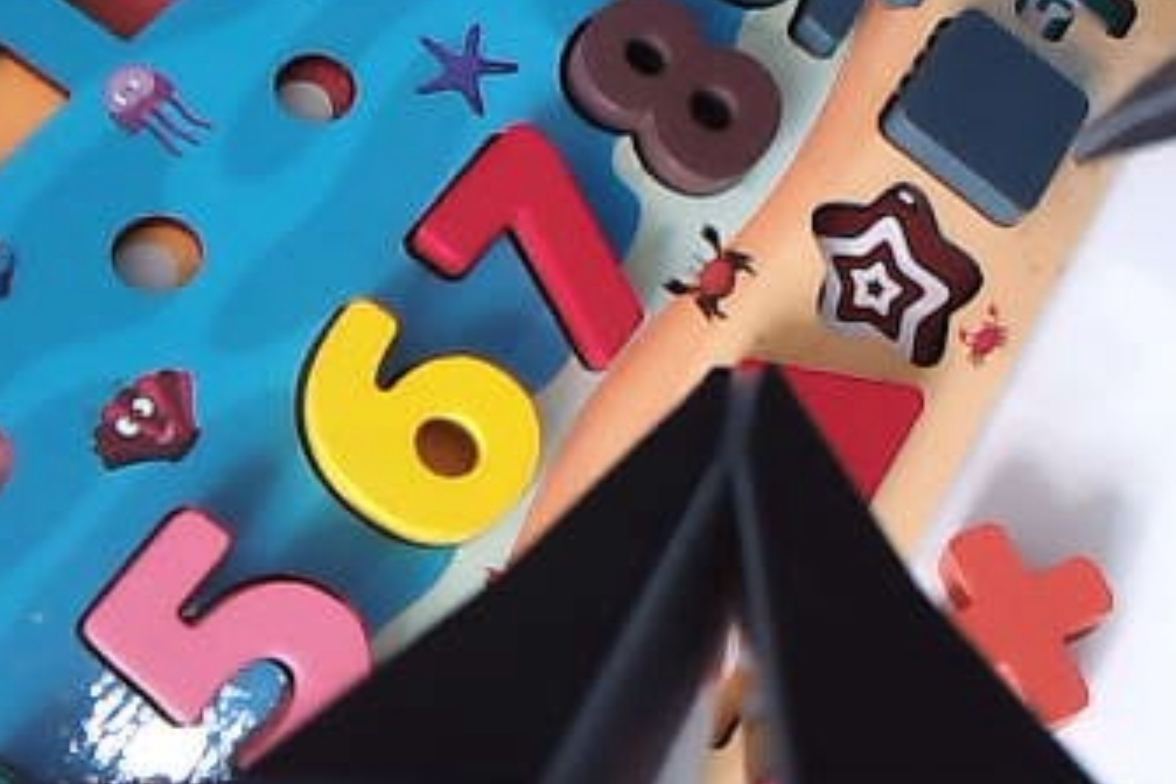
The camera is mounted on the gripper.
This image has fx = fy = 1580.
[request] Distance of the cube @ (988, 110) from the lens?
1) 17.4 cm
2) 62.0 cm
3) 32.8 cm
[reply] 3
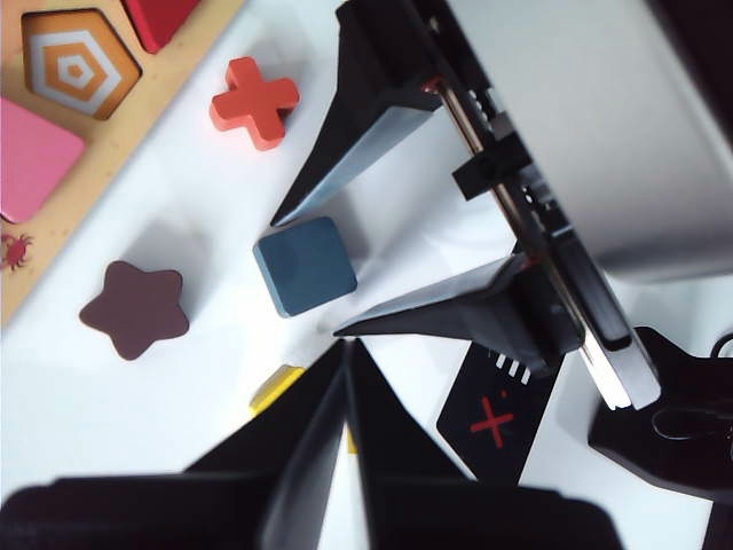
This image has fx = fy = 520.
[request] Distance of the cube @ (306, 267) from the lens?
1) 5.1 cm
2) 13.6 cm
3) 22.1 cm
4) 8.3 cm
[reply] 3
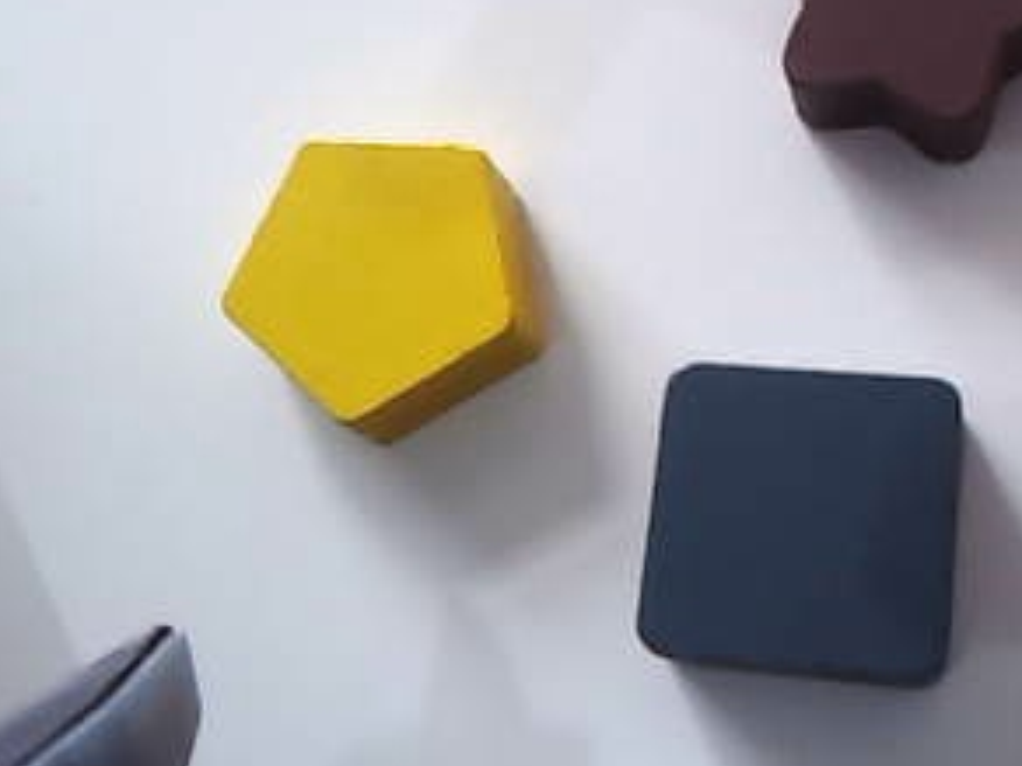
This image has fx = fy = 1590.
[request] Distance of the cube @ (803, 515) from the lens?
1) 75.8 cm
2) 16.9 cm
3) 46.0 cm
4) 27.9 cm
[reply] 2
